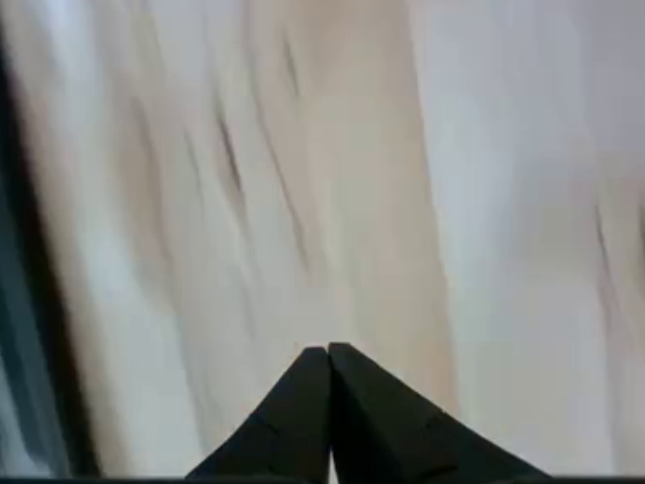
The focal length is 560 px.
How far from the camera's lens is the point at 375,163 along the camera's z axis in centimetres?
18.3

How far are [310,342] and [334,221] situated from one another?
0.05 metres

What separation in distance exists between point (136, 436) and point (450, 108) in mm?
230

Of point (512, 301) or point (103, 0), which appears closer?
point (512, 301)

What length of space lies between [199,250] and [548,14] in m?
0.15

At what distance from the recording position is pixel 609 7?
0.471 feet

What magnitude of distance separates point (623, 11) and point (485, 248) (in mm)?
68

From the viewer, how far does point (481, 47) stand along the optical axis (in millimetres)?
160

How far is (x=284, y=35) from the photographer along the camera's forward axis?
7.58 inches

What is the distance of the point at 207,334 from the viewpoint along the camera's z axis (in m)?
0.24

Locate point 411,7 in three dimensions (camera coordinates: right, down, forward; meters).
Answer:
(0.026, -0.068, 0.169)

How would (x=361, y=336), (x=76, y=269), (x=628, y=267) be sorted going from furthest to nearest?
(x=76, y=269)
(x=361, y=336)
(x=628, y=267)

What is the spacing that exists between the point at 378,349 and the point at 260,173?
0.08 meters

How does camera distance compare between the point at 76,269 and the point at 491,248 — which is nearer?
the point at 491,248

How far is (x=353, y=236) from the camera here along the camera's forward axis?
19.2 cm

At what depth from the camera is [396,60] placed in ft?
0.57

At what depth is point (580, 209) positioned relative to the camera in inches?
6.06

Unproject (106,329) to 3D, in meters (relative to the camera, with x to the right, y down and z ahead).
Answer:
(-0.114, 0.046, 0.281)

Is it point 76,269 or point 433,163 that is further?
point 76,269

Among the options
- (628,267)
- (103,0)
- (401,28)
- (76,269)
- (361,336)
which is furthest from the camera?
(76,269)

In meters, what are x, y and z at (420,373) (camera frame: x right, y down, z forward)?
(0.032, 0.044, 0.188)

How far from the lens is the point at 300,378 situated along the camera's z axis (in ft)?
0.28

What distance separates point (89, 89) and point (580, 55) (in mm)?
203
